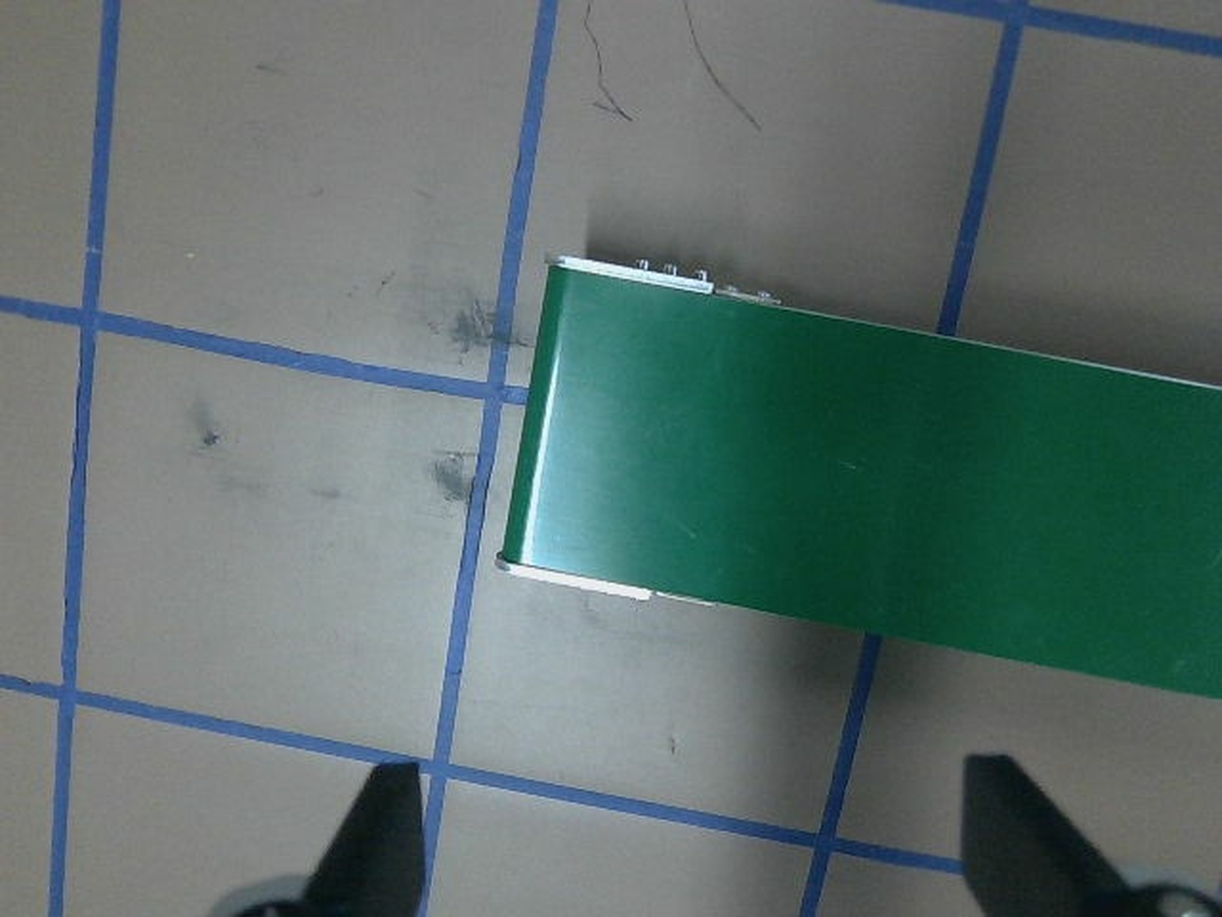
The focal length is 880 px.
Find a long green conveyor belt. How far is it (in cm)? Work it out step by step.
Pixel: (863, 476)
Opposite edges: (859, 626), (912, 333)
Apparent size = sqrt((912 - 859)^2 + (626 - 333)^2) = 298 px
Actual size: about 14.4 cm
Depth = focal length * actual size / apparent size = 880 * 14.4 / 298 = 42.5 cm
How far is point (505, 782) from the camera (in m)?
0.542
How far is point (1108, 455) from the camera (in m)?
0.415
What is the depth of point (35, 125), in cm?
49.5
